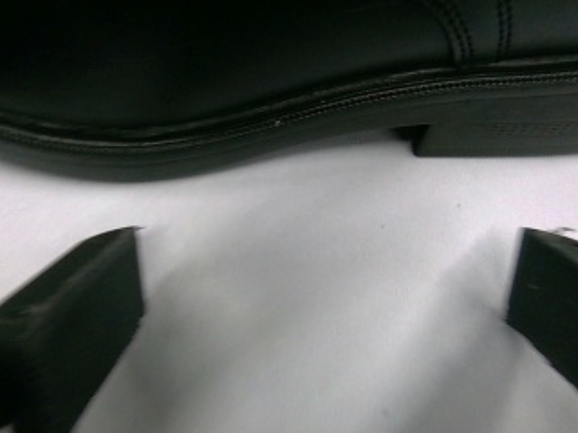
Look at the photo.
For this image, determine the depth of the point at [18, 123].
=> 0.111m
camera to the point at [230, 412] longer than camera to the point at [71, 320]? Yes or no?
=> yes
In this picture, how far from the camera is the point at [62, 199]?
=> 0.126m
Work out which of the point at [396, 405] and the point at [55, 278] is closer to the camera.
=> the point at [55, 278]
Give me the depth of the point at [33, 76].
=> 0.102m
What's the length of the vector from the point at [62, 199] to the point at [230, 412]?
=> 0.084m
